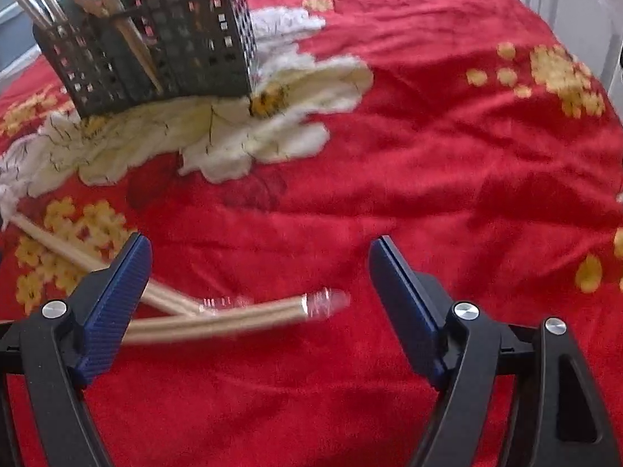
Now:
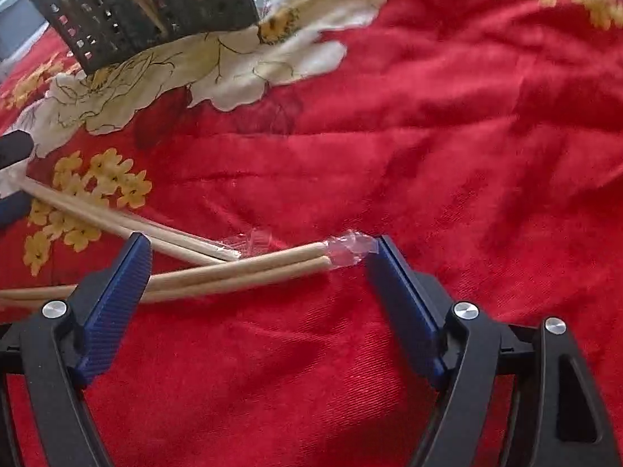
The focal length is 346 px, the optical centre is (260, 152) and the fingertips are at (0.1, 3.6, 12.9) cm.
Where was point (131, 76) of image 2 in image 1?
[126, 130]
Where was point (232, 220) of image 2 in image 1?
[217, 286]
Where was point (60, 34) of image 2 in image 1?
[58, 74]
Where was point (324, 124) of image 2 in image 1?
[304, 205]
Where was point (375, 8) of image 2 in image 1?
[360, 93]
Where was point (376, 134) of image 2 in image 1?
[350, 221]
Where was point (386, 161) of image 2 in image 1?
[357, 246]
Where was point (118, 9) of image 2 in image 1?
[118, 63]
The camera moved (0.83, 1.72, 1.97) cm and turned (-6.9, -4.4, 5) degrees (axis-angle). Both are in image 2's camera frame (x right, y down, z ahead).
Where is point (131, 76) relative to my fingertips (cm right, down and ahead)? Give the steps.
Match in image 1: (126, 130)
Lens distortion: too large to triangulate
Depth by eye ≈ 24.4 cm
Right of the camera ≈ -9.8 cm
Down from the camera ≈ -5.8 cm
From the fingertips = (right, down, depth) − fingertips = (-9.8, -5.8, 24.4) − (0.1, 3.6, 12.9) = (-9.9, -9.4, 11.5) cm
Would the fingertips close on that exact spot? no
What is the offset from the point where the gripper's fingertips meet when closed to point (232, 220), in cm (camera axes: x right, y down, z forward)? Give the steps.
Match in image 1: (217, 286)
Lens distortion: small
Corrected for the turn = (217, 286) rotated by (6.9, 4.4, -5) degrees = (254, 241)
Shift in x = 254 − 232 = 22 px
Pixels from centre = 254 − 260 = -6 px
Depth = (focal length × move right − pixels from centre × move ahead) / shift = (346 × 0.83 − (-6) × 1.97) / 22 = (287.18 − (-11.82)) / 22 = 299 / 22 = 13.6 cm
Right of the camera = (x − centre x) × depth / focal length = (232 − 260) × 13.6 / 346 = -1.1 cm
Down from the camera = (y − centre y) × depth / focal length = (220 − 152) × 13.6 / 346 = 2.7 cm
From the fingertips = (right, down, depth) − fingertips = (-1.1, 2.7, 13.6) − (0.1, 3.6, 12.9) = (-1.2, -0.9, 0.7) cm
Would the fingertips close on that exact spot? maybe
